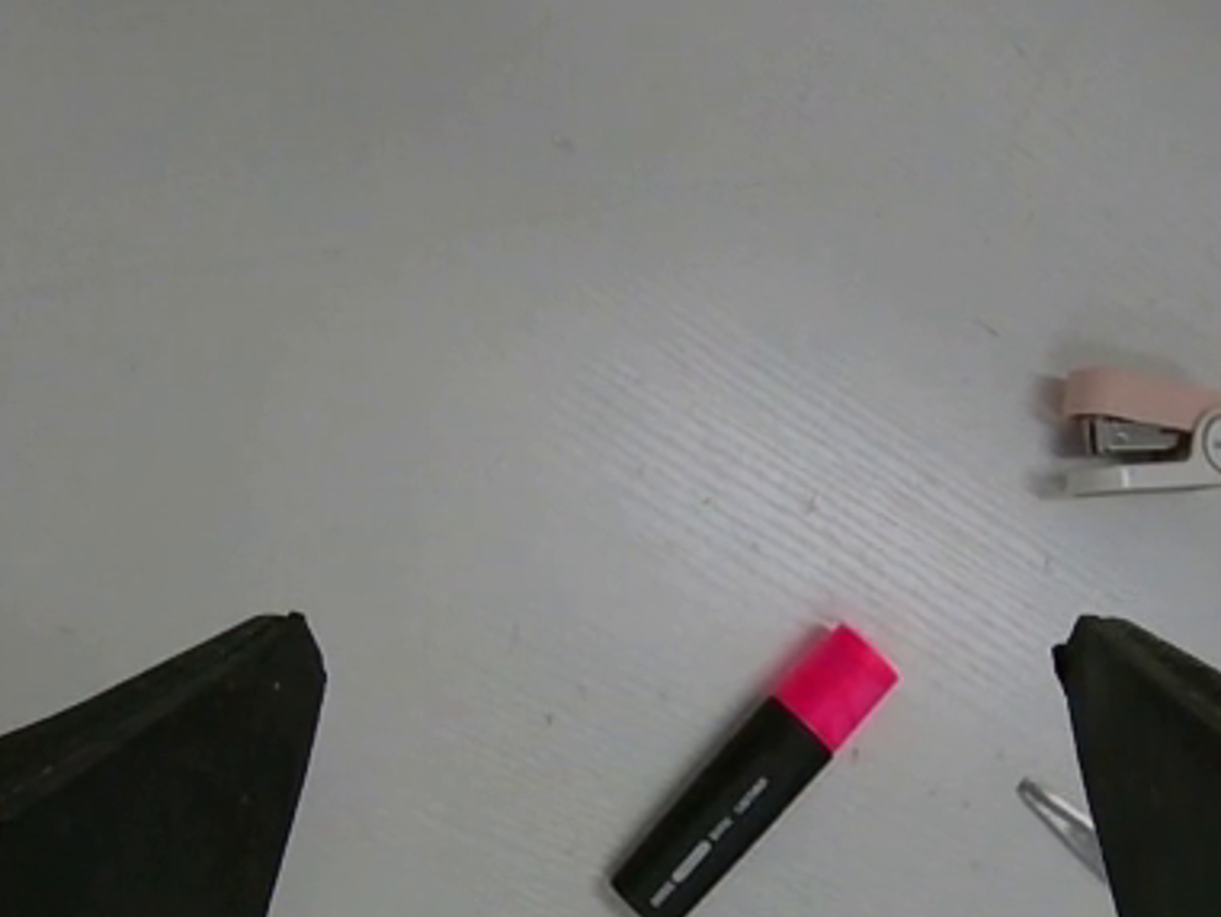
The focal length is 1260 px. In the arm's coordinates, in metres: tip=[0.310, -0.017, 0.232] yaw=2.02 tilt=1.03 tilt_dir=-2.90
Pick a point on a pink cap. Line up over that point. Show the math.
Pink cap: pixel (841, 678)
Where the gripper would land: (463, 641)
Error right in the image ≈ 0.111 m
Error up in the image ≈ -0.012 m
Image right, in the arm's axes = (cos(yaw), sin(yaw)) = (cos(2.02), sin(2.02)) = (-0.434, 0.901)
Image up, in the arm's axes = (-sin(yaw), cos(yaw)) = (-0.901, -0.434)
Move = error right * image right + error up * image up = 0.111 * (-0.434, 0.901) + (-0.012) * (-0.901, -0.434) = (-0.037, 0.105) m
New position = tip + move = (0.310, -0.017) + (-0.037, 0.105) = (0.273, 0.088) m
Length of the move = sqrt((-0.037)^2 + 0.105^2) = 0.111 m
Already lined up (within 0.02 m)? 0.111 >= 0.02, so no
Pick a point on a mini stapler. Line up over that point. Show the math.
Mini stapler: pixel (1148, 431)
Where the gripper would land: (463, 641)
Error right in the image ≈ 0.220 m
Error up in the image ≈ 0.067 m
Image right, in the arm's axes = (cos(yaw), sin(yaw)) = (cos(2.02), sin(2.02)) = (-0.434, 0.901)
Image up, in the arm's axes = (-sin(yaw), cos(yaw)) = (-0.901, -0.434)
Move = error right * image right + error up * image up = 0.220 * (-0.434, 0.901) + 0.067 * (-0.901, -0.434) = (-0.156, 0.169) m
New position = tip + move = (0.310, -0.017) + (-0.156, 0.169) = (0.154, 0.152) m
Length of the move = sqrt((-0.156)^2 + 0.169^2) = 0.230 m
Already lined up (within 0.02 m)? 0.230 >= 0.02, so no
